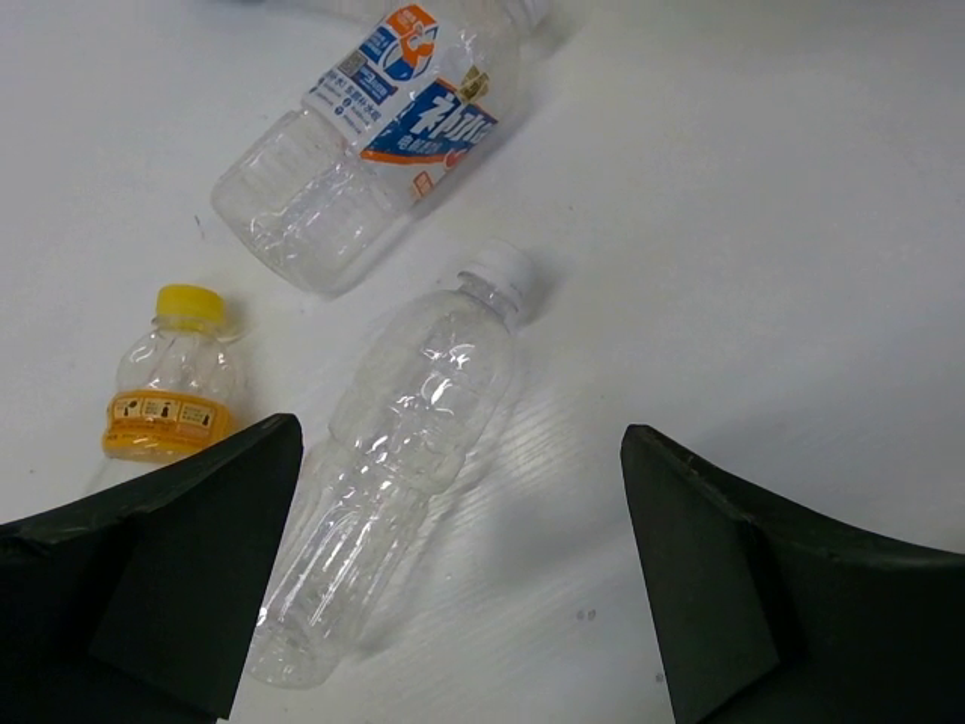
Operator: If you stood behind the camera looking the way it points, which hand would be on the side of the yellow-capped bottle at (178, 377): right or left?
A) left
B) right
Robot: A) left
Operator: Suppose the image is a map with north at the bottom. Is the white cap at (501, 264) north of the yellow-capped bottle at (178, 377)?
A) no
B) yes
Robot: A) no
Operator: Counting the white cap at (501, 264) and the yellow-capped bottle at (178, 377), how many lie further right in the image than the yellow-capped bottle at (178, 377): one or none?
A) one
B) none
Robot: A) one
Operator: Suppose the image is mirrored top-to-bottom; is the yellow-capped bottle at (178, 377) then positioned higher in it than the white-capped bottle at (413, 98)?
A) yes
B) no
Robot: A) yes
